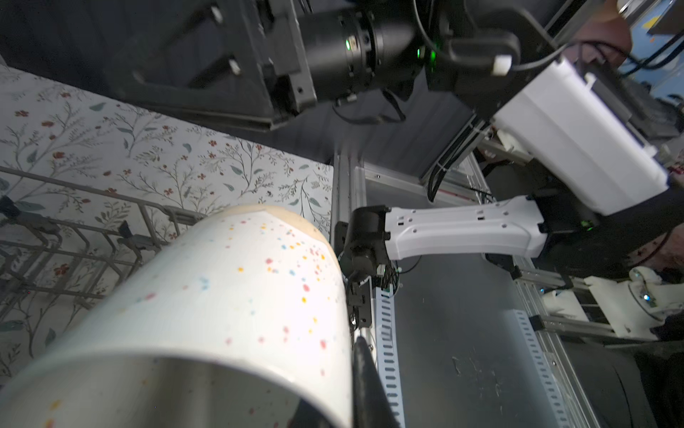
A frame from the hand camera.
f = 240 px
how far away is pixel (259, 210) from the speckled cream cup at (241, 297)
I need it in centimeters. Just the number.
5.5
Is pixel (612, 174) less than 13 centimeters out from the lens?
No.
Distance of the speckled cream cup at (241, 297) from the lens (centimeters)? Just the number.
5.9
